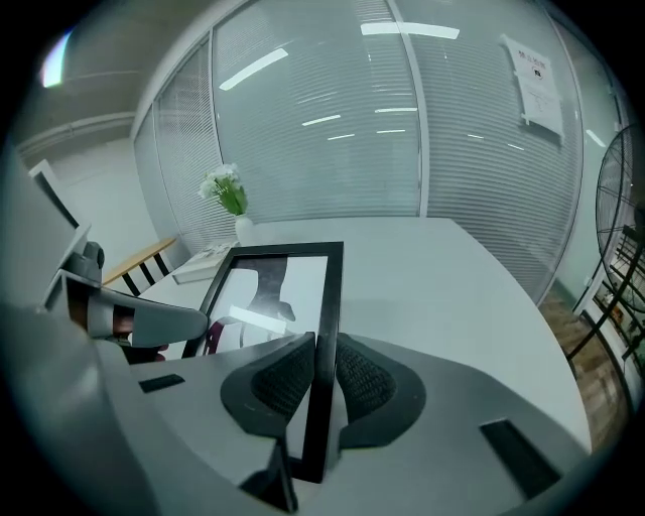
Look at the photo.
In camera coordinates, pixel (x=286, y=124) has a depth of 0.562 m.
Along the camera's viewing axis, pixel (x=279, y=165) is 0.678 m out.
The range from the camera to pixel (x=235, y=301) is 0.140 m.
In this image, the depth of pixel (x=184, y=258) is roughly 1.544 m.
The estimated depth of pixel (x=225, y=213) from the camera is 0.943 m.
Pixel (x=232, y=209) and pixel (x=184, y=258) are 1.900 m apart.
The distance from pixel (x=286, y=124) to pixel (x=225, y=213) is 0.717 m.
